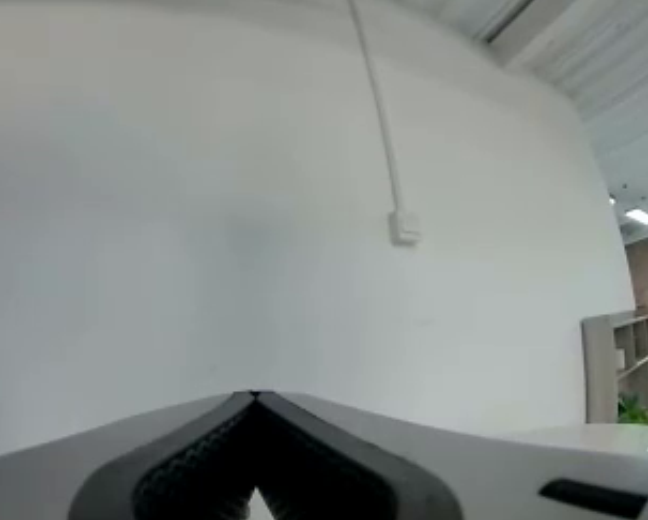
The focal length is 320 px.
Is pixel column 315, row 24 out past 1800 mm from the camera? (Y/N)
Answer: N
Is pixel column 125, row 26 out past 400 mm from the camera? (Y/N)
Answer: Y
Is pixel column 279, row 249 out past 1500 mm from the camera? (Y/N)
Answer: N
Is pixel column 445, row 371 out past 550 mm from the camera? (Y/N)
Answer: Y
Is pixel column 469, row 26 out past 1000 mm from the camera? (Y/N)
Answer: Y
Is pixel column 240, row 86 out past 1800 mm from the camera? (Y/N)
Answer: N
